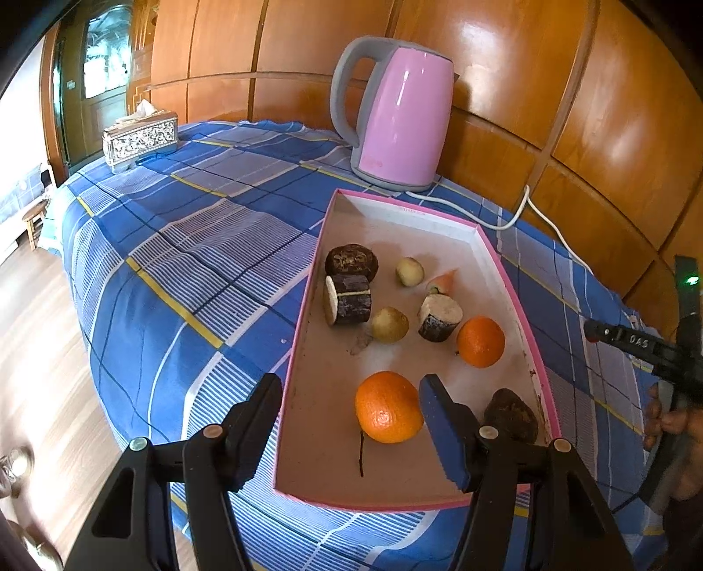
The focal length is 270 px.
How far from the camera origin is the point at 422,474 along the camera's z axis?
13.3cm

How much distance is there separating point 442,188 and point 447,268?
24.7cm

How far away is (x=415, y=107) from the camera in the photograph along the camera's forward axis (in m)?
0.291

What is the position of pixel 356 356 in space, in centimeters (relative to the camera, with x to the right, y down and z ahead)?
(0.5, 3.5, 18.2)

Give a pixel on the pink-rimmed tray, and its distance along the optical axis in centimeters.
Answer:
(504, 283), 23.6 centimeters

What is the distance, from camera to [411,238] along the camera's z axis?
29.3 cm

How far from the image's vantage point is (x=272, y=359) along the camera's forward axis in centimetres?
16.8

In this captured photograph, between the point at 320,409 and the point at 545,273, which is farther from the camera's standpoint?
the point at 545,273

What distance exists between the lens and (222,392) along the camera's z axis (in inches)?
5.99

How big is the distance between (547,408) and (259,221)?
1.052ft

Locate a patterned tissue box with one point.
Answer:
[141,139]

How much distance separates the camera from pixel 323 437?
141 mm

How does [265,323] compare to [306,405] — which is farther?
[265,323]

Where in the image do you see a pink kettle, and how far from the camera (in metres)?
(402, 118), 0.305 metres

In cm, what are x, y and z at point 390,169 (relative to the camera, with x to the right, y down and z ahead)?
(6.1, -20.2, 36.1)

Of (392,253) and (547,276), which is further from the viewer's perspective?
(547,276)

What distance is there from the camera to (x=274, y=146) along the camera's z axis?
0.457 m

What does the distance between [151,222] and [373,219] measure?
0.871 feet

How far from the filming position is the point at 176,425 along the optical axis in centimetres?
15.3
